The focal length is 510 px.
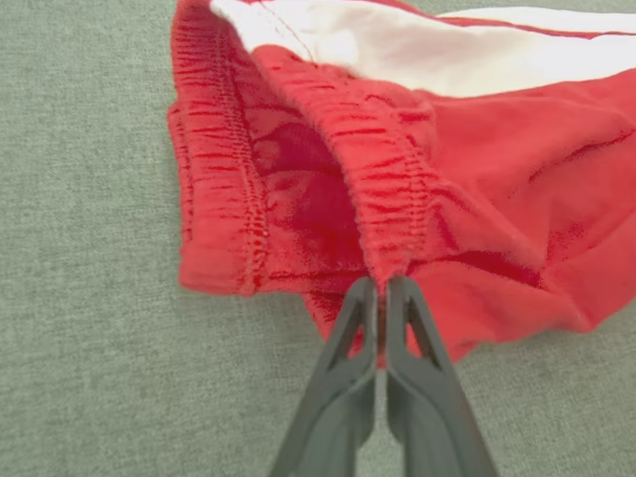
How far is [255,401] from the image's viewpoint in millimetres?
150

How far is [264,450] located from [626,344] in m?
0.138

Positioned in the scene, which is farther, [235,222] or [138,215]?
[138,215]

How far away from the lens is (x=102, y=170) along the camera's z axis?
0.173 m

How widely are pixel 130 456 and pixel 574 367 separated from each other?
0.477 ft

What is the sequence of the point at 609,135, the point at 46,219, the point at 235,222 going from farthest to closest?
1. the point at 609,135
2. the point at 46,219
3. the point at 235,222

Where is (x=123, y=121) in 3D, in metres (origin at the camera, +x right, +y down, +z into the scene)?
(-0.067, -0.041, 0.184)

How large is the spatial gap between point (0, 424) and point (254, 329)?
0.223 ft

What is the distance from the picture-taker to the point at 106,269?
0.519ft

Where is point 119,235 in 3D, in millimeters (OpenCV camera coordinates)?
(-61, -1, 164)

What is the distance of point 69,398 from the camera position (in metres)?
0.142

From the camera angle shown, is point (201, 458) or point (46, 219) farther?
point (46, 219)

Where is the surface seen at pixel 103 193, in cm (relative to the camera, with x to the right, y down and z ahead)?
(-6.8, -1.4, 17.0)

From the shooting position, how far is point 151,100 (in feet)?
0.627

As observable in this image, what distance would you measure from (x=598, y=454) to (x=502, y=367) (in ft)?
0.145

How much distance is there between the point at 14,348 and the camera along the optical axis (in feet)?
0.476

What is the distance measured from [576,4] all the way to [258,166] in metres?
0.262

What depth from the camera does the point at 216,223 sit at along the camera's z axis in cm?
13.8

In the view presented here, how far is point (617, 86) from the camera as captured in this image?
0.209m

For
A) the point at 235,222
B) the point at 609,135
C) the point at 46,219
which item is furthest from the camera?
the point at 609,135

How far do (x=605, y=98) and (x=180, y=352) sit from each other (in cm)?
19.1

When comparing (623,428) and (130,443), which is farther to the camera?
(623,428)

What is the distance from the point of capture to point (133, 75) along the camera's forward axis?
7.69 inches
